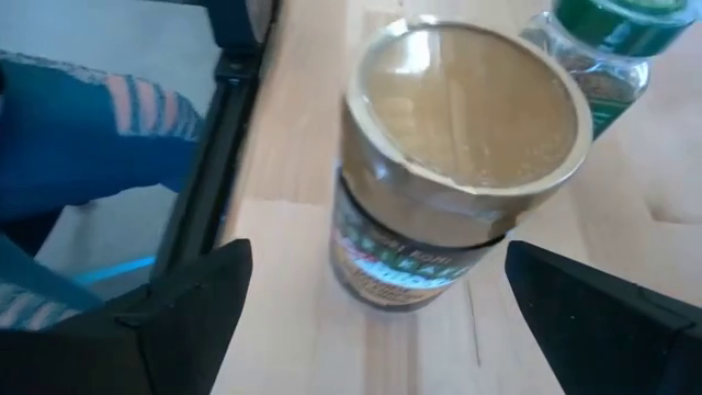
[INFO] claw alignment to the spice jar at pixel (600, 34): Right: 7.5 cm, up: 6.5 cm.
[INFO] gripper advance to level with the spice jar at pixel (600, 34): 3.7 cm.
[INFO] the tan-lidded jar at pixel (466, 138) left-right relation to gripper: Right.
